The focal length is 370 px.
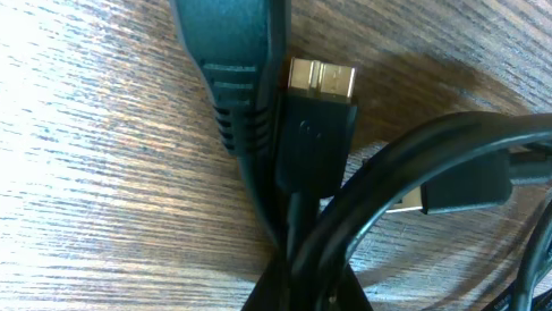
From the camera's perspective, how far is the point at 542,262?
0.117m

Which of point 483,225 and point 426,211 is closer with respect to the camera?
point 426,211

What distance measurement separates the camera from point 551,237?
0.113m

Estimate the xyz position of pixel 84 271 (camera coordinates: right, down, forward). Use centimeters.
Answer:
(-4.1, 2.5, 8.4)

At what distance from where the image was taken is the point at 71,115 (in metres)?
0.067

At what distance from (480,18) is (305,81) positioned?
4.3 centimetres

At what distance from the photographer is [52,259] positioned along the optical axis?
8.1 cm

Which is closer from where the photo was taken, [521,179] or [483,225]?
[521,179]

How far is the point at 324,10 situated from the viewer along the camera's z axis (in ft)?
0.223

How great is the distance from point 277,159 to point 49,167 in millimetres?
42

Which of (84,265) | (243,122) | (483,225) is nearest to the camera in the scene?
(243,122)

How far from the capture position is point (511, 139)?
0.222 ft

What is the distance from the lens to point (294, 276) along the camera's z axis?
0.079 m

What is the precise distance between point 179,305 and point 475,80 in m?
0.092

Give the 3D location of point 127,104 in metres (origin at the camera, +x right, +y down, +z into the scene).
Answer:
(-0.027, -0.009, 0.069)

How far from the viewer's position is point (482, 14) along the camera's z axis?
0.076 m

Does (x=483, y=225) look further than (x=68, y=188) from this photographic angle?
Yes

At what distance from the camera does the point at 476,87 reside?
8.5cm

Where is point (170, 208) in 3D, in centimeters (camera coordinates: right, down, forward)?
(-2.2, 1.1, 8.1)

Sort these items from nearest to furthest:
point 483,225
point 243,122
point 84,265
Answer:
point 243,122 < point 84,265 < point 483,225

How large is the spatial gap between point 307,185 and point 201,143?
2.3cm

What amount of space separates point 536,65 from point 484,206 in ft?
0.135

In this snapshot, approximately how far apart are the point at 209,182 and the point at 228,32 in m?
0.037
